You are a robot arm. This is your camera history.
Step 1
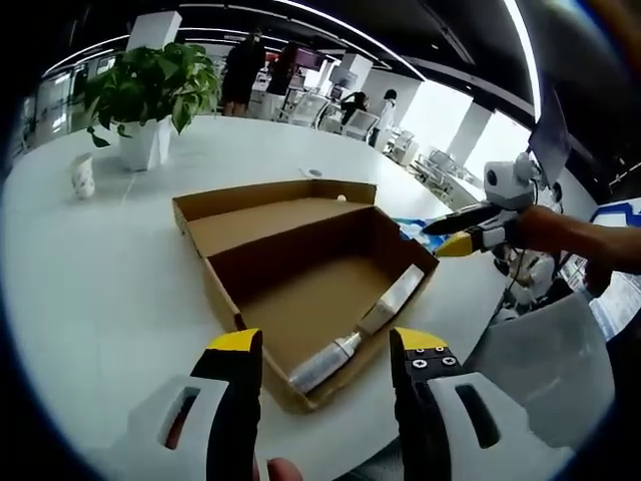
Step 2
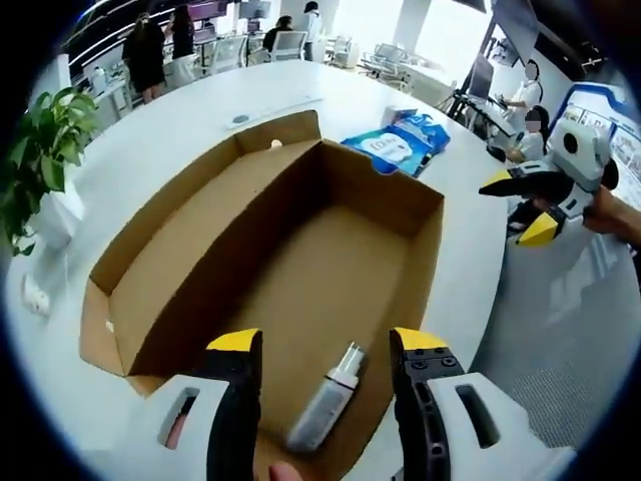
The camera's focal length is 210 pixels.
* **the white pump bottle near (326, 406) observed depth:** 13.3 centimeters
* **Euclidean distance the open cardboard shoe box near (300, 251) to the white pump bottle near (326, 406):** 16.5 centimeters
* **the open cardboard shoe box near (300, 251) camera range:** 23.9 centimeters
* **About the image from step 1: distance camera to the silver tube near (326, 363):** 19.1 centimeters
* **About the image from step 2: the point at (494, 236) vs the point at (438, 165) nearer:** the point at (494, 236)
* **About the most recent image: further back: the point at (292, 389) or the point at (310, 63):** the point at (310, 63)
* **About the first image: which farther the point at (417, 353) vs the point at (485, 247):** the point at (485, 247)
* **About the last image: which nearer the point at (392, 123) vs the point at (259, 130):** the point at (259, 130)
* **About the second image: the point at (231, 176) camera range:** 22.9 centimeters
